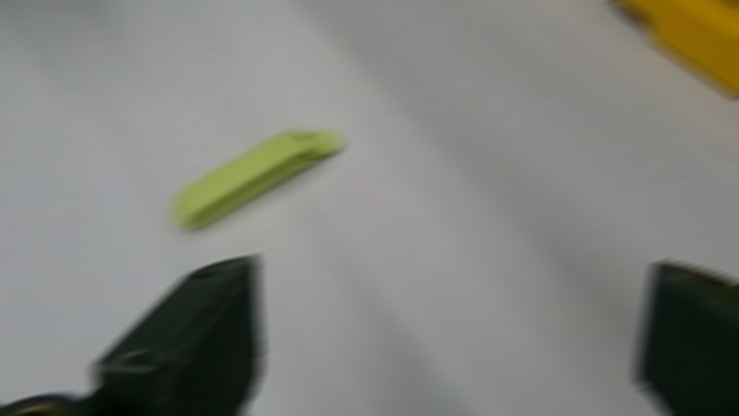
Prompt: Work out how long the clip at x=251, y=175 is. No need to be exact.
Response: That's around 7 cm.

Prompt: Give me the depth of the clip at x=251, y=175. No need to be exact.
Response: Looks like 21 cm.

